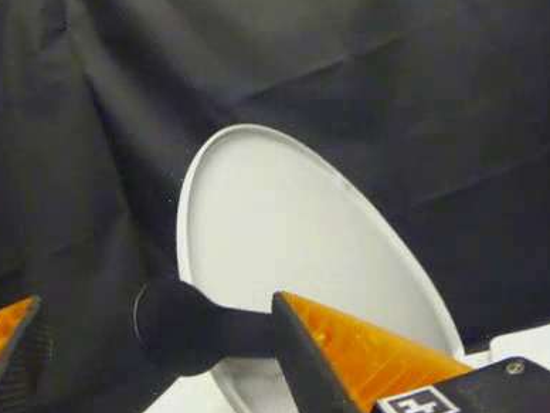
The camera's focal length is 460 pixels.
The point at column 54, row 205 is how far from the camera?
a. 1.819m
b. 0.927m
b
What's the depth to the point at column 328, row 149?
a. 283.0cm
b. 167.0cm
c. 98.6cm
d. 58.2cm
c
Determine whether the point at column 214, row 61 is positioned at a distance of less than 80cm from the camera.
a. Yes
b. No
b
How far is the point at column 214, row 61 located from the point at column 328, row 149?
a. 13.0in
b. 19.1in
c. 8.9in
a
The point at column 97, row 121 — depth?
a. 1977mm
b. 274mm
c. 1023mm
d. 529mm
c
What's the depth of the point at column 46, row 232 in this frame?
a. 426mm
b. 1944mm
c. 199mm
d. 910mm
d
